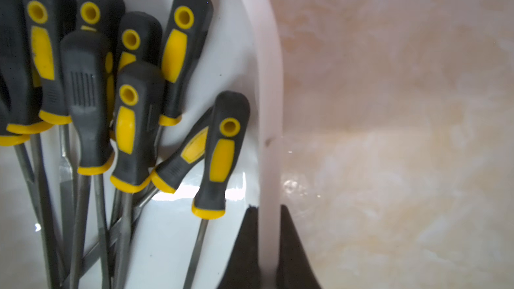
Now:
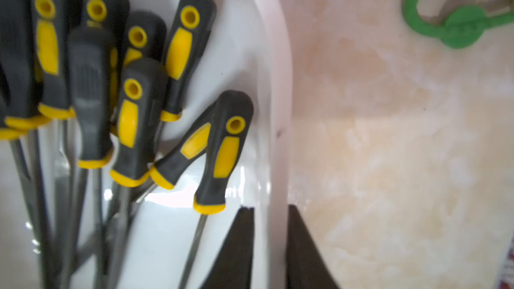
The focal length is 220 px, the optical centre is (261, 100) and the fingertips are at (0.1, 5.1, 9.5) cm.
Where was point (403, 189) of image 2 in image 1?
[506, 191]
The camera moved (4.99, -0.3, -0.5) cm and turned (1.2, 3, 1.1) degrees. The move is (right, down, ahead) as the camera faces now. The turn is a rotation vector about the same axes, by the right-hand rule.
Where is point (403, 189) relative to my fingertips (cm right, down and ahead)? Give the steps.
Same point in image 1: (506, 191)
Lens distortion: small
Corrected for the turn = (506, 191) rotated by (-1.2, -3, -1.1) degrees = (485, 187)
Parallax in x = 485 - 403 = 82 px
Pixels from centre = 485 - 261 = 224 px
Depth = (focal length * move right - pixels from centre * move ahead) / parallax = (220 * 4.99 - 224 * (-0.5)) / 82 = (1097.8 - (-112)) / 82 = 1209.8 / 82 = 14.8 cm
Right of the camera ~ 9.5 cm
Down from the camera ~ 5.6 cm
Offset = (right, down, depth) - fingertips = (9.5, 5.6, 14.8) - (0.1, 5.1, 9.5) = (9.4, 0.5, 5.3) cm
Would closing now pinch that exact spot? no
